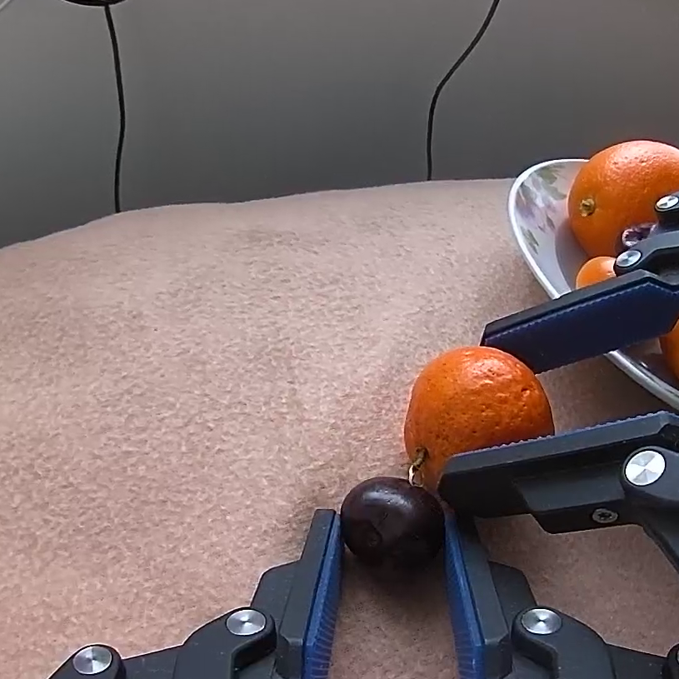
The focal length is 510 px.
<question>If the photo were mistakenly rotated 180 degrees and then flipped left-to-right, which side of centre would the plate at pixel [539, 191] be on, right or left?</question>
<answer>right</answer>
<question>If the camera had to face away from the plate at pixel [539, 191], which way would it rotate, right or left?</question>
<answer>left</answer>
